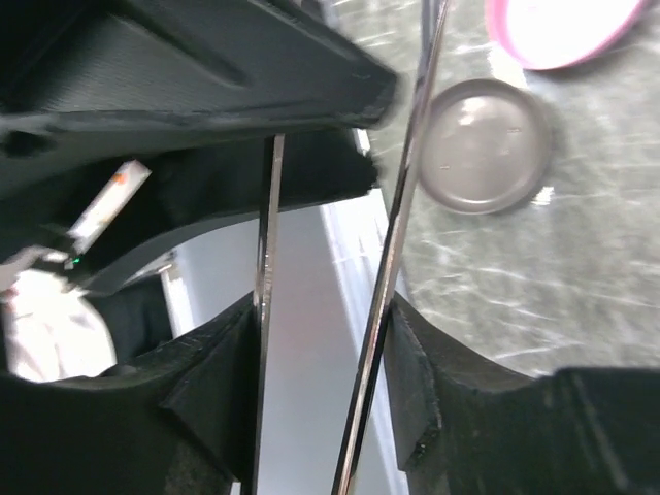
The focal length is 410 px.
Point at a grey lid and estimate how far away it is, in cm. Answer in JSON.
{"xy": [485, 157], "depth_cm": 35.4}
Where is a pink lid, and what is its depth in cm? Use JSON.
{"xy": [547, 35], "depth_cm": 31.5}
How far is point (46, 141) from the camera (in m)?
0.085
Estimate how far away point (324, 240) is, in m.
0.508
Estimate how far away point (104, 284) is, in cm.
15.7
